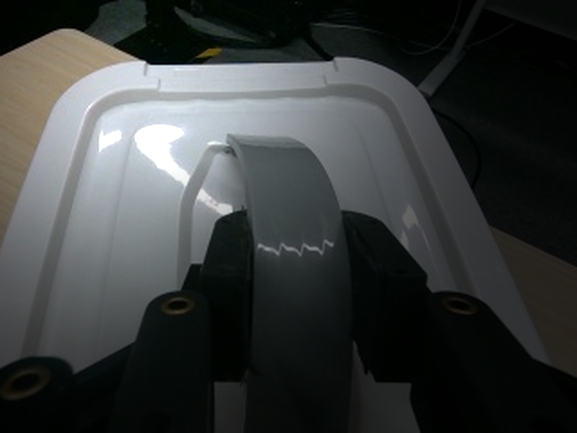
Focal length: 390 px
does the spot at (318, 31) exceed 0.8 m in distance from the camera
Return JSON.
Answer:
{"result": true}
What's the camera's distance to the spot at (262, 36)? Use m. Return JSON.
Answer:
{"result_m": 1.67}
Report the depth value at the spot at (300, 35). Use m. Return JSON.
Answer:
{"result_m": 1.73}
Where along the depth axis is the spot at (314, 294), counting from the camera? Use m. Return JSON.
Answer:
{"result_m": 0.09}
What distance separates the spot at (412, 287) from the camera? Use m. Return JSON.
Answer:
{"result_m": 0.08}
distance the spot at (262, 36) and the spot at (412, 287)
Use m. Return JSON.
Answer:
{"result_m": 1.78}
